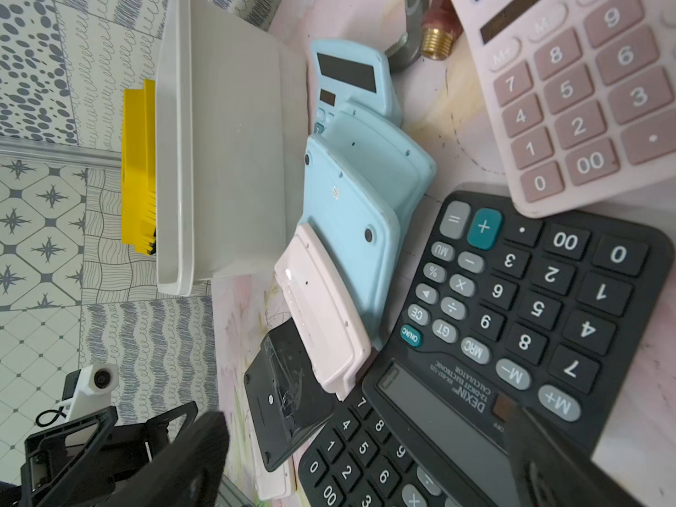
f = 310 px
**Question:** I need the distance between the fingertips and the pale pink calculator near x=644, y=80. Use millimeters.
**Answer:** 167

